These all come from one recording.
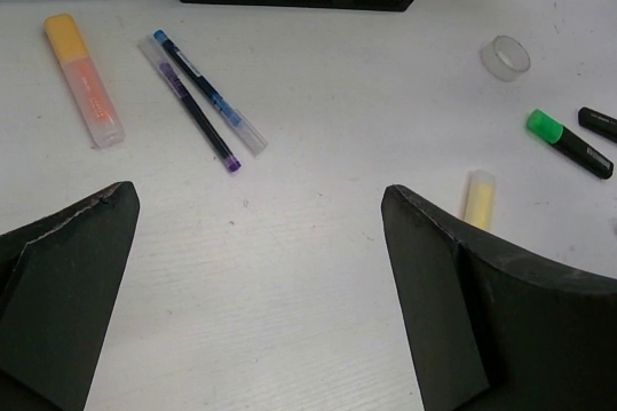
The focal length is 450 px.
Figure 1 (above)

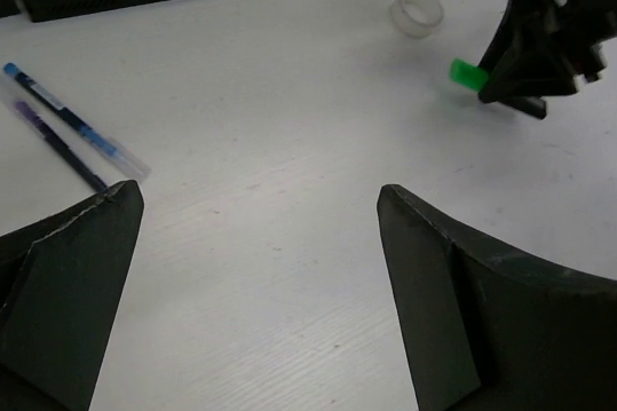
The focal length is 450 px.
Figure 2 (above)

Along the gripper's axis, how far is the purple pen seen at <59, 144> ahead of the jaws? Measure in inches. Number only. 5.2
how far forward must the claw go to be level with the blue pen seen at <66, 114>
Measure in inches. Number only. 6.1
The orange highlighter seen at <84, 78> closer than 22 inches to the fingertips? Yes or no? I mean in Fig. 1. yes
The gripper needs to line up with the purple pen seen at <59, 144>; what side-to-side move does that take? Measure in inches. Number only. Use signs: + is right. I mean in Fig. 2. -6.2
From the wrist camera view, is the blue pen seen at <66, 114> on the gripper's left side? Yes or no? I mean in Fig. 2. yes
